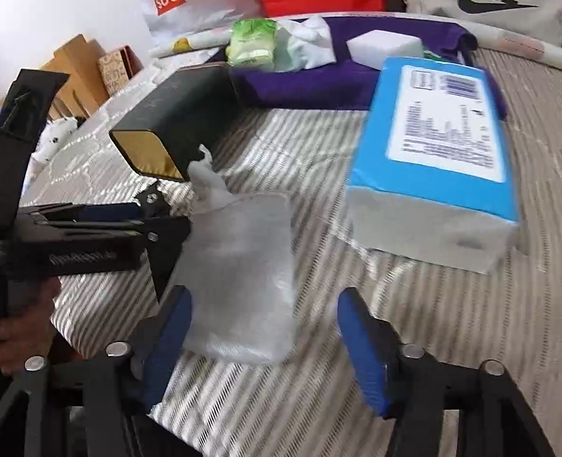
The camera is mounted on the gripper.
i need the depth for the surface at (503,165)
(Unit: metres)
Somewhere near 0.120 metres.

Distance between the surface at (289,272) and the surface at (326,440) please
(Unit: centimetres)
approx 10.2 centimetres

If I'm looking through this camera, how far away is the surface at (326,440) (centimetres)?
It's 12.2 centimetres away.

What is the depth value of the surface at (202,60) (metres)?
Around 0.457 metres.

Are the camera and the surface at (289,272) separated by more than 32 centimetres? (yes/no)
no

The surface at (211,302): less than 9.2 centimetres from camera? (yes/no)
no

